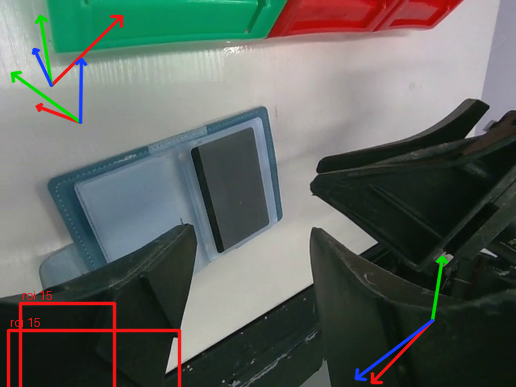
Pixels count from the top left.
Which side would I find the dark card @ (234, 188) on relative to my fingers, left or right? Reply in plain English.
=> Relative to my fingers, the dark card @ (234, 188) is on my left.
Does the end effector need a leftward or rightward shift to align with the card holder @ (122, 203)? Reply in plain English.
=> The lateral correction needed for the card holder @ (122, 203) is to the left.
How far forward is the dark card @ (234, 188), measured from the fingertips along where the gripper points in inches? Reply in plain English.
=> For the fingertips to be even with the dark card @ (234, 188), the arm must advance 3 in.
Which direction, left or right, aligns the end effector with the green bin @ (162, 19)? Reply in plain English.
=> Relative to the end effector, the green bin @ (162, 19) falls on the left.
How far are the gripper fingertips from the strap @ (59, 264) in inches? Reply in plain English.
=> The separation between the fingertips and the strap @ (59, 264) measures 5 in.
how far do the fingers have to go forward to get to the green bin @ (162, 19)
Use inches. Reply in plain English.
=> Moving straight along its axis, the tool tip reaches the level of the green bin @ (162, 19) after 3 in.
